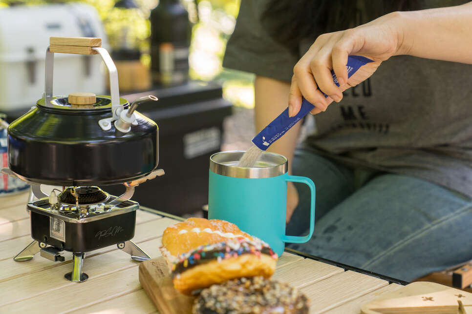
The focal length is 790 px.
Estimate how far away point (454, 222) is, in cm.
105.2
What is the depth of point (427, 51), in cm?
88.9
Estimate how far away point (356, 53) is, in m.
0.83
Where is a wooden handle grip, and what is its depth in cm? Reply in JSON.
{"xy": [74, 45], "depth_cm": 77.9}
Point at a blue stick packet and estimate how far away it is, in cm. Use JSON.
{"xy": [306, 108], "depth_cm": 82.4}
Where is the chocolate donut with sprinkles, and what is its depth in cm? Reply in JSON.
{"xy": [218, 258], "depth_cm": 68.3}
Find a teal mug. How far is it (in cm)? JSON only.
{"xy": [255, 197], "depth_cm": 80.5}
